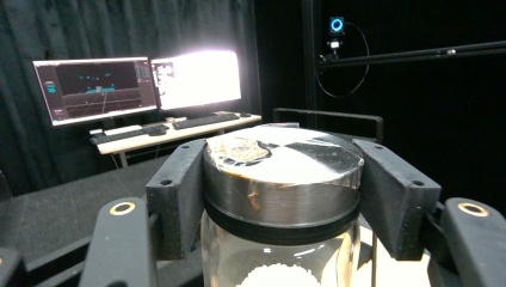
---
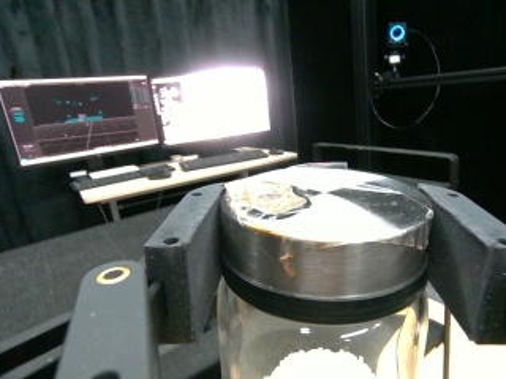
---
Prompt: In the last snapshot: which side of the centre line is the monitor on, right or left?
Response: left

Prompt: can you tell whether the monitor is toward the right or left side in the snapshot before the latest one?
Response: left

